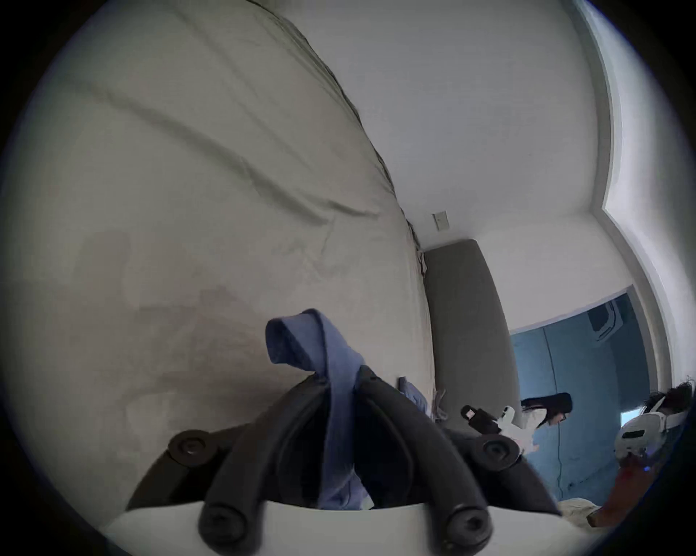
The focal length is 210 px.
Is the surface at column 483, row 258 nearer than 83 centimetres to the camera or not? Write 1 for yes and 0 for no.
0
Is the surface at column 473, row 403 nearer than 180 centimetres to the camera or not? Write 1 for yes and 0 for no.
1
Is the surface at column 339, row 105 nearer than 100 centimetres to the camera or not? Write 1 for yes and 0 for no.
1
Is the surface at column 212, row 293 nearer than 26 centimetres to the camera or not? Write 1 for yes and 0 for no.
1
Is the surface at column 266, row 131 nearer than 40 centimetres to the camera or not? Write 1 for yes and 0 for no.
1
